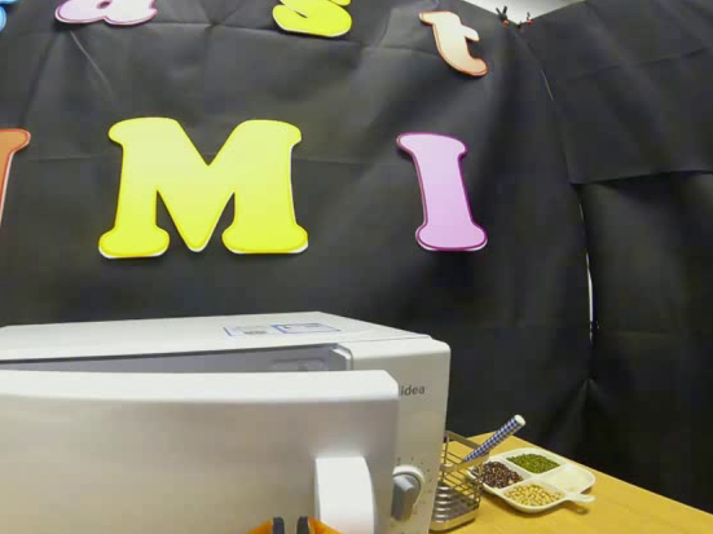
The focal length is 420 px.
I'm trying to tell which is farther from the camera, the point at (287,115) or the white handle at (344,501). Format: JSON
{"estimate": "point at (287,115)"}
From this vantage point, how far off is the point at (258,186)? Give it in cm. Roughly is fine. Format: JSON
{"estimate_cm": 69}
Give the depth of the point at (10,316) relative to the camera. Give it in cm. Roughly is fine. Format: JSON
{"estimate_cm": 46}
The point at (51,294) and the point at (456,242): which of them is farther from the lens? Format: JSON
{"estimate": "point at (456,242)"}
